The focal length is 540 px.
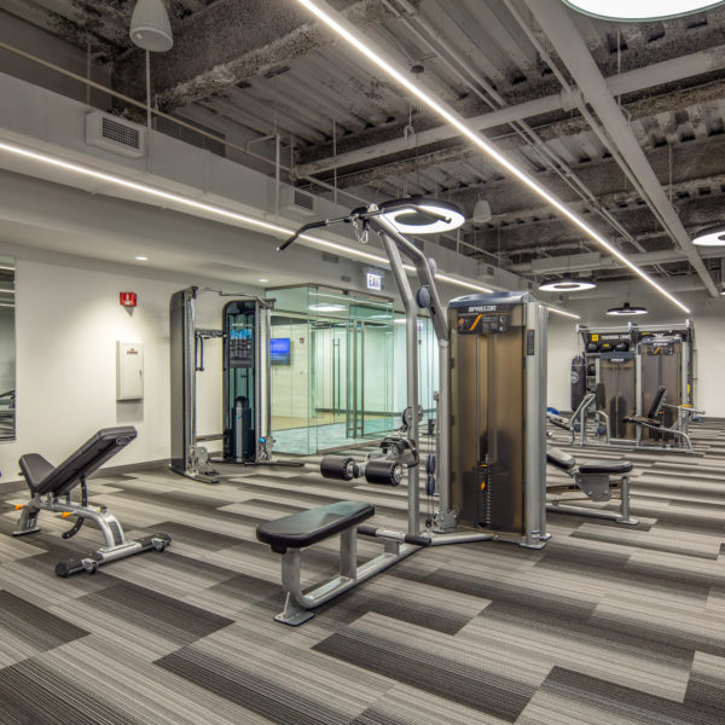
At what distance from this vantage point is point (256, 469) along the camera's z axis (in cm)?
727

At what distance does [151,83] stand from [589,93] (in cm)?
357

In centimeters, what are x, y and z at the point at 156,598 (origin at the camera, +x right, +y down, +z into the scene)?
(-121, 139, 318)

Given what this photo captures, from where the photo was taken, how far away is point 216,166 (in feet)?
17.2

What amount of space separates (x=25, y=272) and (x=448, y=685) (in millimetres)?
6030

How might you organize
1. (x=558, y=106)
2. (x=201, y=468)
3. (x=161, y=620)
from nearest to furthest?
(x=161, y=620), (x=558, y=106), (x=201, y=468)

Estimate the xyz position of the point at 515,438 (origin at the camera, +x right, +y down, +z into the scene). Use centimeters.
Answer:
(118, 58, 414)

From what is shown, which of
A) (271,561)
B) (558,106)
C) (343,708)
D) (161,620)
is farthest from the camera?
(558,106)

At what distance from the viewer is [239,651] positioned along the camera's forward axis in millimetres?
2580

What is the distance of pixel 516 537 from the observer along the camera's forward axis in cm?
414

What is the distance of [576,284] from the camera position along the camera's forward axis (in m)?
9.88

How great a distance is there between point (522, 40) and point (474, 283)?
539 cm

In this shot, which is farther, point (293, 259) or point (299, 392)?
point (299, 392)

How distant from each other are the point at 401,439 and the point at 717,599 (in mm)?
2056

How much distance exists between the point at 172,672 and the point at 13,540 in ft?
8.66

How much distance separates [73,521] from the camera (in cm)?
482

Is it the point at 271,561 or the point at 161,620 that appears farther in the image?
the point at 271,561

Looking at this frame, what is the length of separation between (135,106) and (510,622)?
5.19 m

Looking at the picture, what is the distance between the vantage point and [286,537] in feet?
8.91

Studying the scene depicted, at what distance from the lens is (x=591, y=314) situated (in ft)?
54.0

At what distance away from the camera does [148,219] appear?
5.80 m

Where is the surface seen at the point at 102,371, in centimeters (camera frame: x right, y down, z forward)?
(-326, 11, 675)
